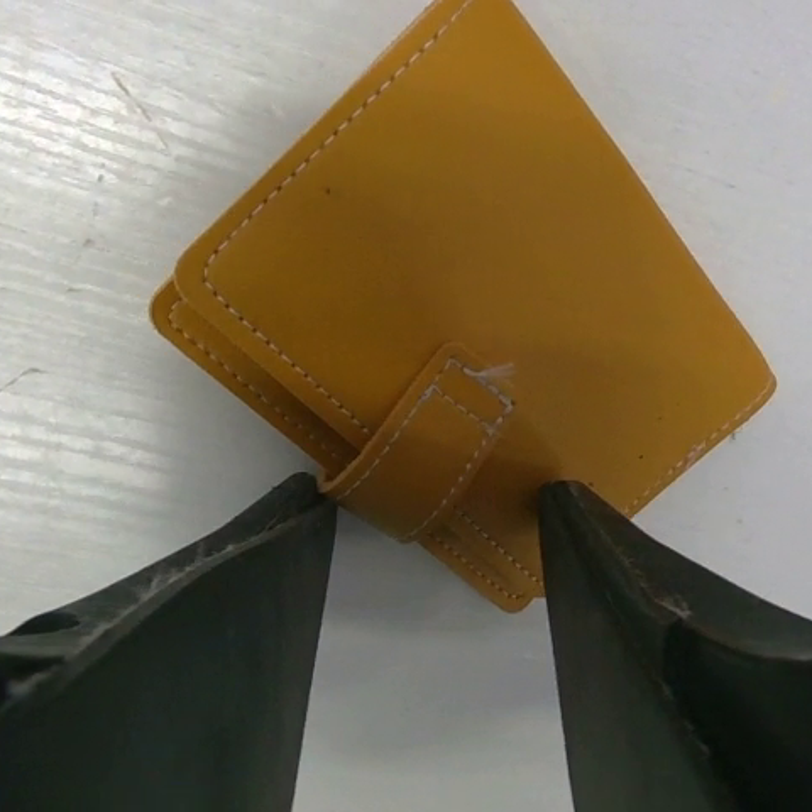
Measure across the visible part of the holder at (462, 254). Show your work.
Actual size ≈ 9.4 cm
Opposite edges: (304, 136), (662, 491)
Apparent size = sqrt((662 - 304)^2 + (491 - 136)^2) = 504 px
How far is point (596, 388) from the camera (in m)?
0.136
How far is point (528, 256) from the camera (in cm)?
12.6
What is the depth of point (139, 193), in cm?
12.9
